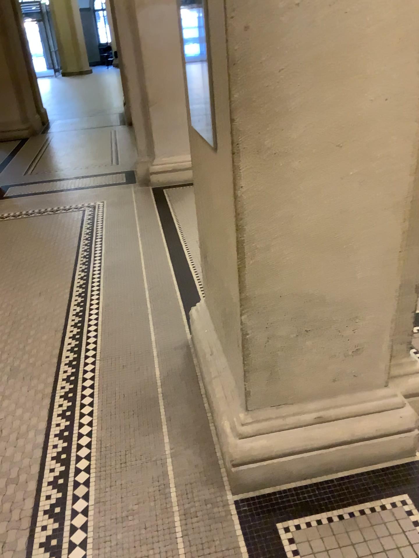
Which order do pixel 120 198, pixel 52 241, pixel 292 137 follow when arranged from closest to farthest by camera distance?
1. pixel 292 137
2. pixel 52 241
3. pixel 120 198

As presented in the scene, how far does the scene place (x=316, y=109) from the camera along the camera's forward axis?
48.1 inches

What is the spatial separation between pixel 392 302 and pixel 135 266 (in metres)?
2.22

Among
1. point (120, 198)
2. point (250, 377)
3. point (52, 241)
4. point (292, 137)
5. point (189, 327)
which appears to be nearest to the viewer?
point (292, 137)

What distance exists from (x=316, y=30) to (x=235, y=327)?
0.88 metres

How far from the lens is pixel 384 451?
176 centimetres

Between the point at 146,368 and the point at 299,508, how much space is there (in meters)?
1.05

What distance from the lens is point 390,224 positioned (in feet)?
4.67

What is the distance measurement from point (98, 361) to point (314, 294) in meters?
1.39

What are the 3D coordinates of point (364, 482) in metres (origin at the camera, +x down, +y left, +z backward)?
(0.76, -0.57, -1.69)

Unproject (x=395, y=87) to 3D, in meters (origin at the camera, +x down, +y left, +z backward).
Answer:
(-0.49, -0.49, -1.23)

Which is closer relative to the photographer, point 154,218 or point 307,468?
point 307,468

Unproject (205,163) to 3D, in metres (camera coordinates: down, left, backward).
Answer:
(-0.38, 0.01, -1.59)

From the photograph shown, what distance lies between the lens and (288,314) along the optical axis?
1509mm

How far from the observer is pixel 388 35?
1.16 metres

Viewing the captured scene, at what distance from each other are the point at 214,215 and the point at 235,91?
58 cm

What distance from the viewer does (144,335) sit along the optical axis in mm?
2646

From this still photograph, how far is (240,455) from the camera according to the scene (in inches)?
64.1

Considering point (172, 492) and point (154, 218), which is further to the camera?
point (154, 218)

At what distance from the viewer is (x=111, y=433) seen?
2.00m

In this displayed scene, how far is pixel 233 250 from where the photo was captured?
1371 mm

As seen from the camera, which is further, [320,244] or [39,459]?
[39,459]

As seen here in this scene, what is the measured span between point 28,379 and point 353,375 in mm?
1606
